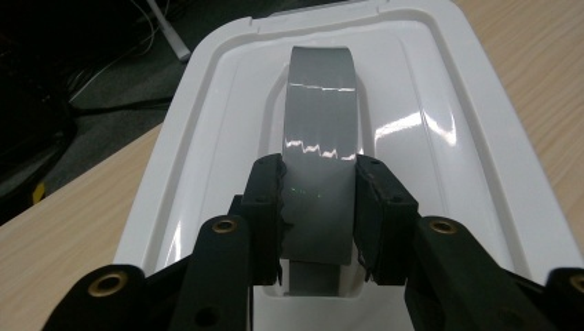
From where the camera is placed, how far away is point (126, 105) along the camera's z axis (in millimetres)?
1479

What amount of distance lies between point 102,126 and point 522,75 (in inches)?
63.66

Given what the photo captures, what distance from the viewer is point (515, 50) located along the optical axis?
0.319m

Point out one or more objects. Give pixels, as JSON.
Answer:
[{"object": "grey arched handle", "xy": [320, 117]}]

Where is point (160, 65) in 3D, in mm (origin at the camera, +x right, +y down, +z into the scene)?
(-713, -544, 1615)

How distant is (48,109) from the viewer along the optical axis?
4.412ft

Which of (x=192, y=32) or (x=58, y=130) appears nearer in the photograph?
(x=58, y=130)

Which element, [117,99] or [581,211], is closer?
[581,211]

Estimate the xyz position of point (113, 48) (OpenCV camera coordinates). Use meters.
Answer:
(-1.053, -0.690, 1.754)

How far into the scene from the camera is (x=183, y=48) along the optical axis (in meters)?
1.589

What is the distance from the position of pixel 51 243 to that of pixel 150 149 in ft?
0.450

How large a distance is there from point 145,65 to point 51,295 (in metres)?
1.638

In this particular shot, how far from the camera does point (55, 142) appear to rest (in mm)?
1415

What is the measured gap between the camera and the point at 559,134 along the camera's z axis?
0.255 metres

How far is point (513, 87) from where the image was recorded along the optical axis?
0.961ft

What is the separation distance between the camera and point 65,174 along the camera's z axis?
130.1 centimetres

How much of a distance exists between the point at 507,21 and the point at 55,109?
1.723 m

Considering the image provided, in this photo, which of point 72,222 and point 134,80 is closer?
point 72,222
